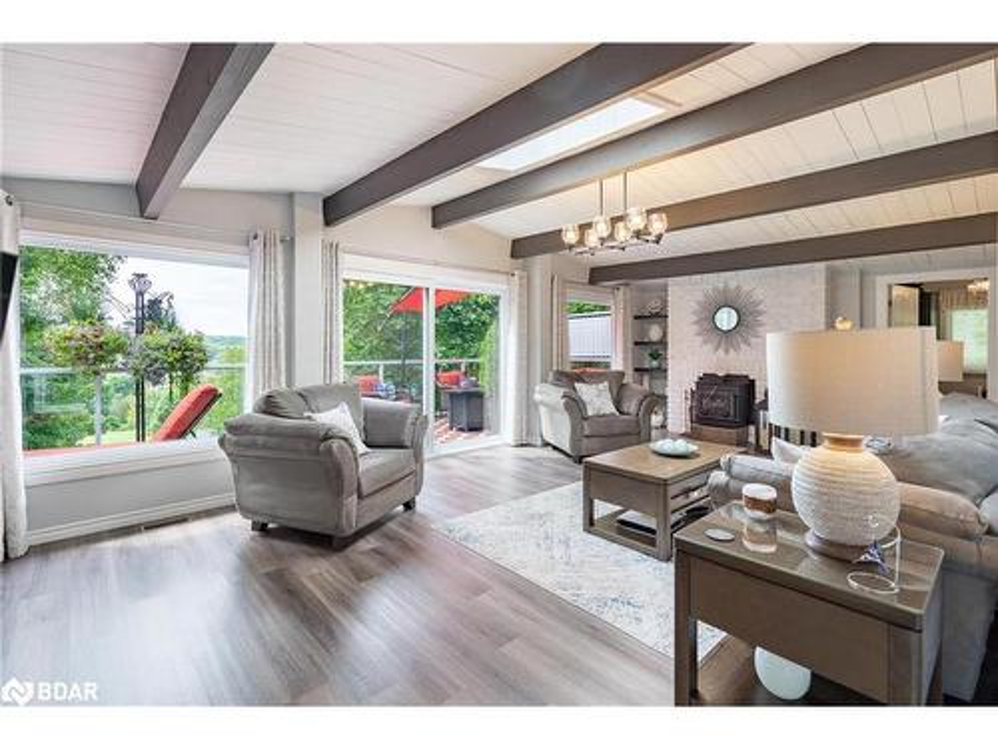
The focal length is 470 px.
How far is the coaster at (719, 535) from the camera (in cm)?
151.1
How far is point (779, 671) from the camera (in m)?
1.578
